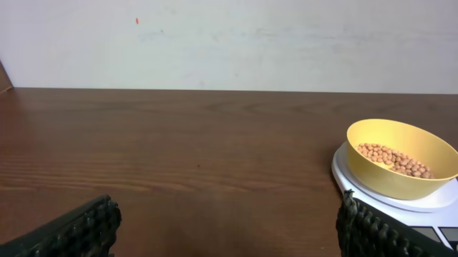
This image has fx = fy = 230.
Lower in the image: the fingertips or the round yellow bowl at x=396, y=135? The fingertips.
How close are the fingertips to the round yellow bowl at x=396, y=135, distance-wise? Around 32.2 centimeters.
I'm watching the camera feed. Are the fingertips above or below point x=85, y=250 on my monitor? Above.
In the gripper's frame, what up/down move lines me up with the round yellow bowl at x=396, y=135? Down by 7.6 centimeters.
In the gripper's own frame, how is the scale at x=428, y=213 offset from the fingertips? Right by 22.9 centimeters / down by 13.3 centimeters / forward by 12.6 centimeters.
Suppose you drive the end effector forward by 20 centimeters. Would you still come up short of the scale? No.
